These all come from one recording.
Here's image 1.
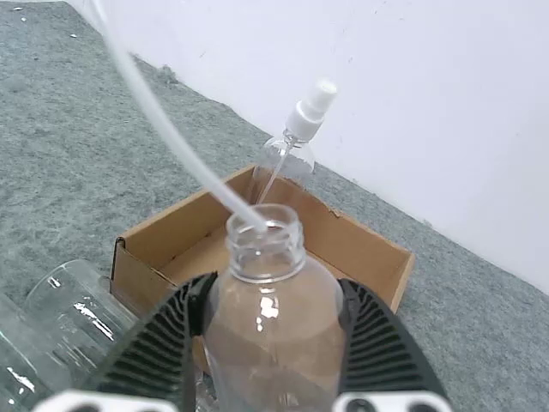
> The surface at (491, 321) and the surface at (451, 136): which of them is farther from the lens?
The surface at (451, 136).
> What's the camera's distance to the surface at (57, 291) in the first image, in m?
About 0.236 meters.
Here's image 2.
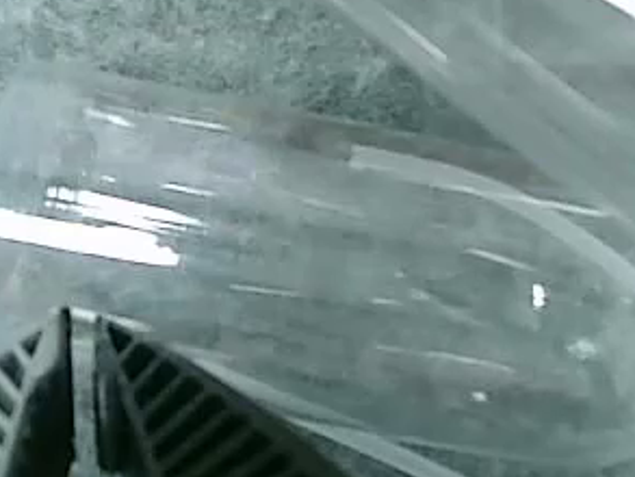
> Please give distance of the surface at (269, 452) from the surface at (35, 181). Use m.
About 0.069 meters.
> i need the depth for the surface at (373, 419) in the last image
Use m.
About 0.154 meters.
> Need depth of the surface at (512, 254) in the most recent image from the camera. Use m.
About 0.157 meters.
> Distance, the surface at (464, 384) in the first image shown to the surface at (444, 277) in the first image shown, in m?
About 0.102 meters.
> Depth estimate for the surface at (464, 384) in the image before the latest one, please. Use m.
About 0.260 meters.
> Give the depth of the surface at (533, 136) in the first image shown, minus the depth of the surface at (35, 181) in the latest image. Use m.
0.200 meters.
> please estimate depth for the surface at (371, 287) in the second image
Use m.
About 0.154 meters.
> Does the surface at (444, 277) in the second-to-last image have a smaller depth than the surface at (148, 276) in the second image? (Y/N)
N.
